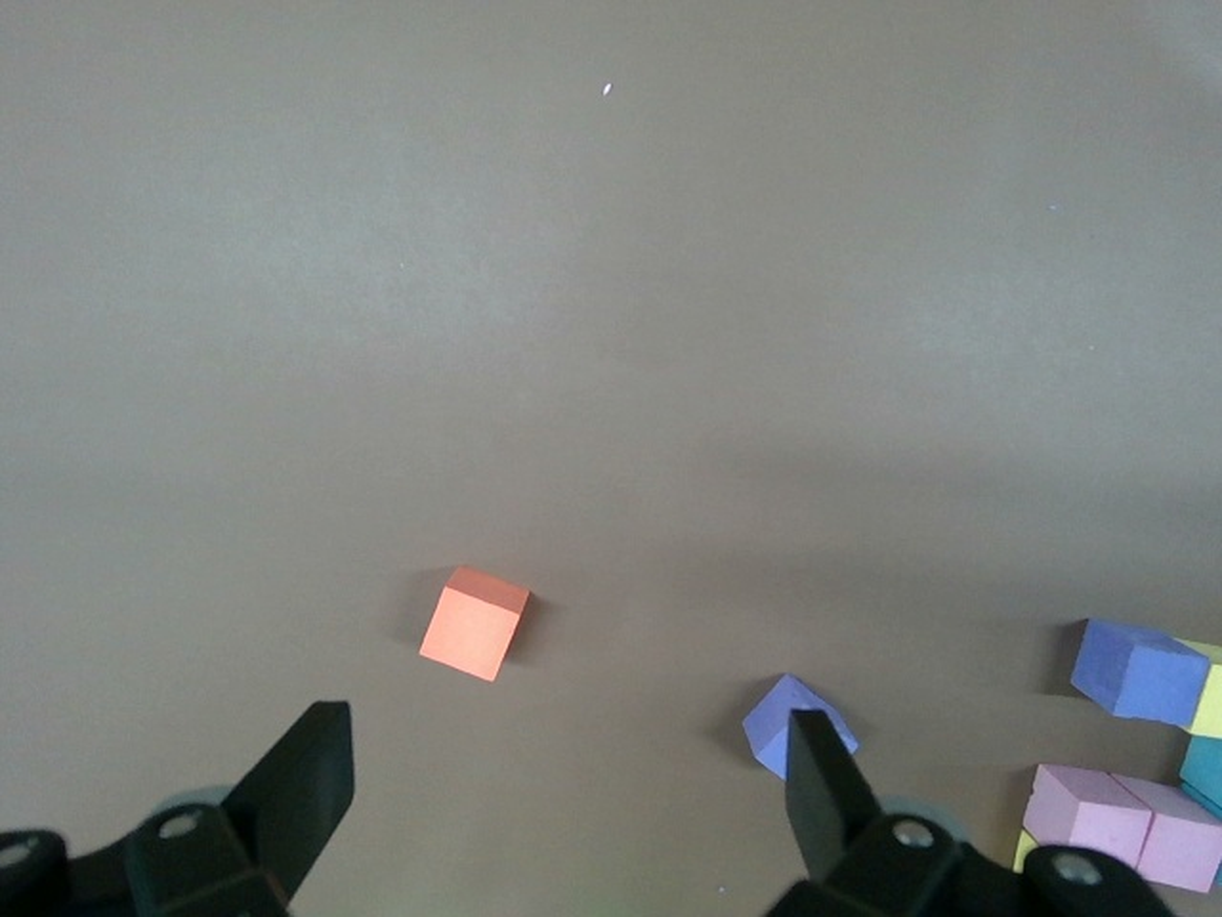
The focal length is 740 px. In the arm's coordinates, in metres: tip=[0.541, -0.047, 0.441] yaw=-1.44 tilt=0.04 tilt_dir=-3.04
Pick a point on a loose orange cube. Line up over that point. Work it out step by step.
Loose orange cube: at (476, 625)
Where the gripper would land: (605, 476)
Gap right in the picture ≈ -0.101 m
Gap up in the picture ≈ -0.107 m
Picture right, in the arm's axes = (cos(yaw), sin(yaw)) = (cos(-1.44), sin(-1.44)) = (0.130, -0.991)
Picture up, in the arm's axes = (-sin(yaw), cos(yaw)) = (0.991, 0.130)
Move = gap right × picture right + gap up × picture up = -0.101 × (0.130, -0.991) + (-0.107) × (0.991, 0.130) = (-0.119, 0.086) m
Target = tip + move = (0.541, -0.047) + (-0.119, 0.086) = (0.422, 0.039) m
Length of the move = √((-0.119)² + 0.086²) = 0.147 m
Lined up before moving (within 0.02 m)? 0.147 ≥ 0.02, so no
